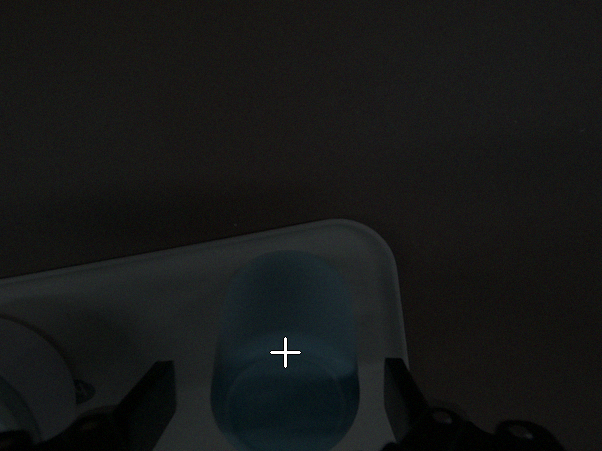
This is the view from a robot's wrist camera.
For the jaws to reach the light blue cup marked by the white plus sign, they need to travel 4 mm to the right, 22 mm up and 35 mm back.
